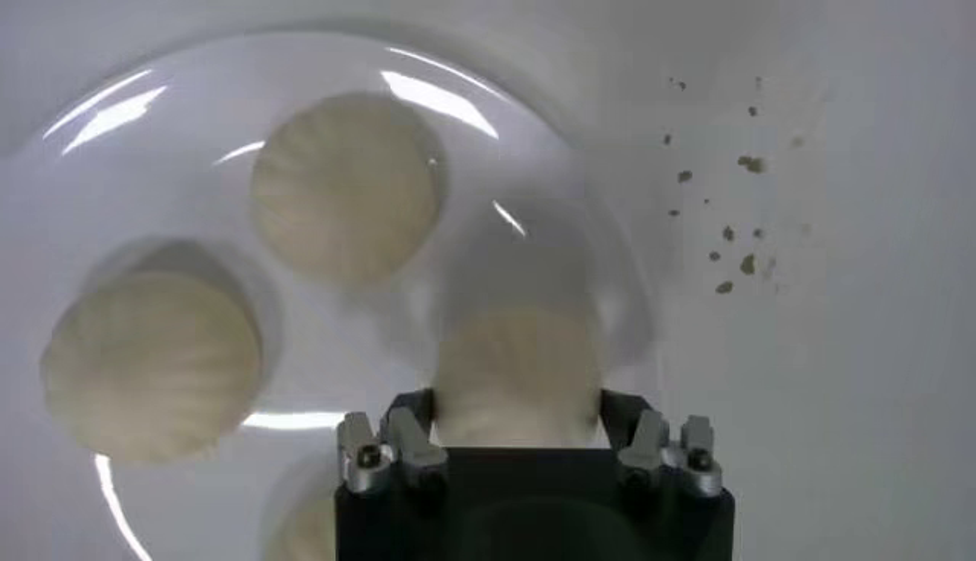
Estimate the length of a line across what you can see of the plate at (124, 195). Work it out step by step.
Physical size ≈ 21.1 cm
Opposite edges: (322, 33), (328, 484)
Size in the image = √((328 − 322)² + (484 − 33)²) = 451 px
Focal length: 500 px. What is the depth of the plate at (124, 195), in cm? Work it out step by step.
Depth = focal length × physical size ÷ size in the image = 500 × 21.1 ÷ 451 = 23.4 cm
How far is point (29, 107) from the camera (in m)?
0.231
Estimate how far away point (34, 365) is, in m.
0.219
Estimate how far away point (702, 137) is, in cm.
27.4
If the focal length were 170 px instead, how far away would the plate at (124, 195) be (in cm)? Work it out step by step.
Depth = focal length × physical size ÷ size in the image = 170 × 21.1 ÷ 451 = 8.0 cm
